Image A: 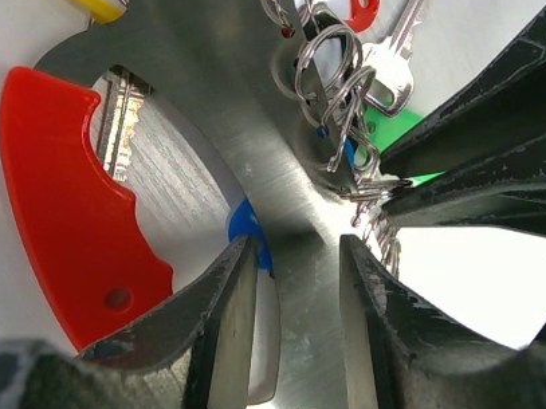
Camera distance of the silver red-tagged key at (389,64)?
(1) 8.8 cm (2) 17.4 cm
2
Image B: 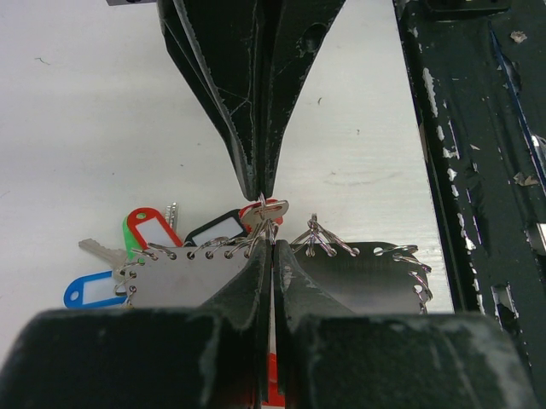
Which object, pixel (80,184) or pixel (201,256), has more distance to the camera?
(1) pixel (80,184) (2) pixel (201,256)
1
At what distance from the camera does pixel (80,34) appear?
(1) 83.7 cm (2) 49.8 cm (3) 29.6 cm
3
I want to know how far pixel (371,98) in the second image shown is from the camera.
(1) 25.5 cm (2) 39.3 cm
1
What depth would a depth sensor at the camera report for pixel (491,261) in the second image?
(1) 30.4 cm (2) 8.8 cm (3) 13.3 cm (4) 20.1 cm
4
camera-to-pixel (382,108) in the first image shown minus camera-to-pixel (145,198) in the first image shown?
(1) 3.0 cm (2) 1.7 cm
1
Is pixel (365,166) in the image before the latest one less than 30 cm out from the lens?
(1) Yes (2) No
1
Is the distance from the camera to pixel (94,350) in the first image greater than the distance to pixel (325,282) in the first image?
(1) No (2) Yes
1
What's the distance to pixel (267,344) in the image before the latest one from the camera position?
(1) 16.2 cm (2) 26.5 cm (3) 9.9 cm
1
